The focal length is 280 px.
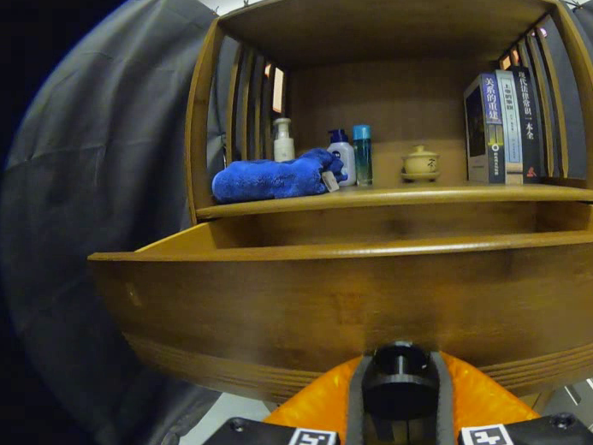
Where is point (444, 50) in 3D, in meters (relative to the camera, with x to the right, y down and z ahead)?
(0.281, -0.473, 0.467)

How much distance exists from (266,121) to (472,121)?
427 mm

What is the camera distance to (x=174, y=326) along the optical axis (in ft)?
0.58

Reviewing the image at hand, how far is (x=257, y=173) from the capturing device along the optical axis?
37.3 cm

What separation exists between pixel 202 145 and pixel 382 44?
1.469 feet

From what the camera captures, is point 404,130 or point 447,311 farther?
point 404,130

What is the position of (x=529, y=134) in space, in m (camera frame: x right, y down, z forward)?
(0.369, -0.189, 0.331)

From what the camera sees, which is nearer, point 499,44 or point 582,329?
point 582,329

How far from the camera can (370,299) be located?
12.2 cm

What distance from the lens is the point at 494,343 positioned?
0.344ft

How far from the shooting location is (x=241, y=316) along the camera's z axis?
150mm

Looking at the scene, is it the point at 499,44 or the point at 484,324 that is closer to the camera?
the point at 484,324

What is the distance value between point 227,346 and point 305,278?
8.3 cm

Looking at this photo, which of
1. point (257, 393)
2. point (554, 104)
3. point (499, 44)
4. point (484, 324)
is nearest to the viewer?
point (484, 324)

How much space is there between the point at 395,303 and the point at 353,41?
0.61 m

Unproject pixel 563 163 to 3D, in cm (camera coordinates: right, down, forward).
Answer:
(37.6, -11.7, 26.5)

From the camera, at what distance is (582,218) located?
0.21 m

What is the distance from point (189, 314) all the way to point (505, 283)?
185 mm

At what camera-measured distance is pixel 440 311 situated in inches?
4.42

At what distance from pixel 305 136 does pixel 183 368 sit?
0.62m

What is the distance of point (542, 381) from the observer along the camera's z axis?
0.09 meters

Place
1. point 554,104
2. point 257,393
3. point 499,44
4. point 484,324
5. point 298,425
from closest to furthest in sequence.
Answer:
point 298,425 → point 484,324 → point 257,393 → point 554,104 → point 499,44

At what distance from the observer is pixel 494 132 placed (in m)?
0.36
